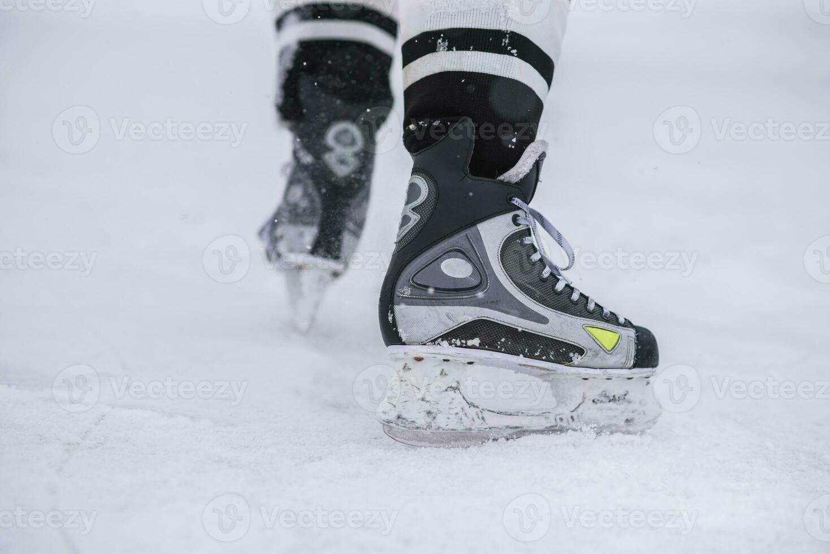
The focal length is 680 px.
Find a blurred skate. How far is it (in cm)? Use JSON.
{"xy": [319, 202], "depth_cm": 94.6}
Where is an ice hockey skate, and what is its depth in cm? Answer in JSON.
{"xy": [497, 317], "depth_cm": 59.7}
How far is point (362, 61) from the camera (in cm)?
97.2
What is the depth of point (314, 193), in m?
0.95
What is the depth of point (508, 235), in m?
0.61
